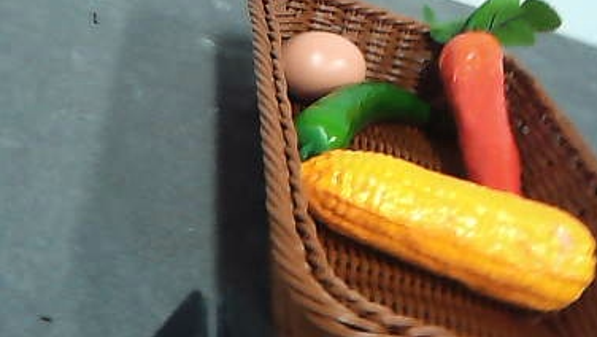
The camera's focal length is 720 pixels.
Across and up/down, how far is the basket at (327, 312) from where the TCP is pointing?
You'd go 0.034 metres to the right and 0.056 metres down.
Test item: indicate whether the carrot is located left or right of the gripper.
Going by the photo, right.
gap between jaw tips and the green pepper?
The gap is 0.276 metres.
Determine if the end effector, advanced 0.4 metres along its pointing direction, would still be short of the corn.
no
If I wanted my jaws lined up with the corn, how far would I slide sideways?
Roughly 0.099 metres to the right.
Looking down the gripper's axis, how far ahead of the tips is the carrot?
0.291 metres ahead.
